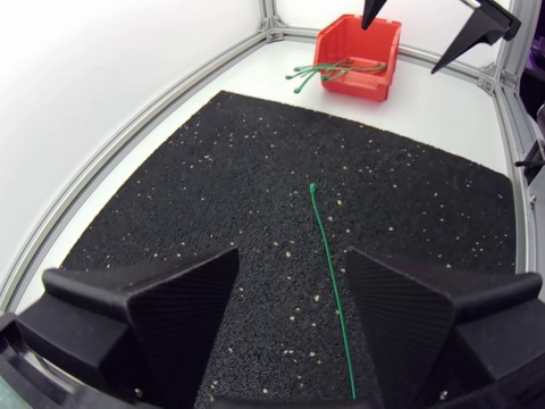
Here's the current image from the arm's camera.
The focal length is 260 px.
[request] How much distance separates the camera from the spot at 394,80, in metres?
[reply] About 0.490 metres.
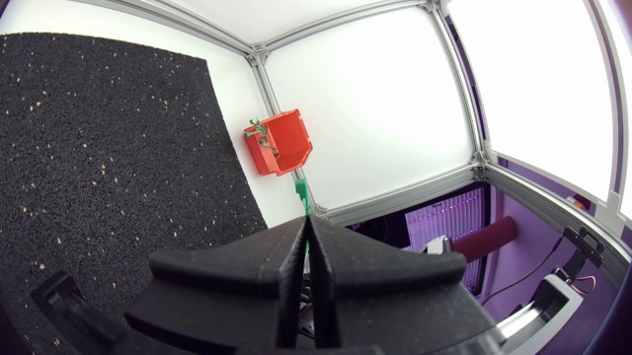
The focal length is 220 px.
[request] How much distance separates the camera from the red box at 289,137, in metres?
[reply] About 0.740 metres.
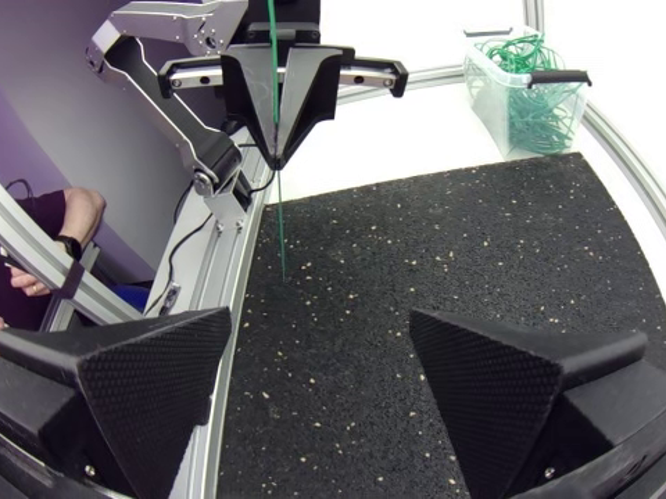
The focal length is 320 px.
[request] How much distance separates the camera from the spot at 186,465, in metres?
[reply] About 0.283 metres.
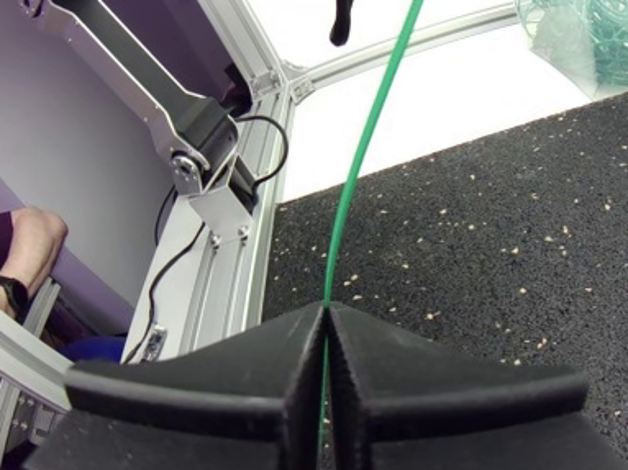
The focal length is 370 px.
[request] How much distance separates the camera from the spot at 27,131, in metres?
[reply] About 1.121 metres.
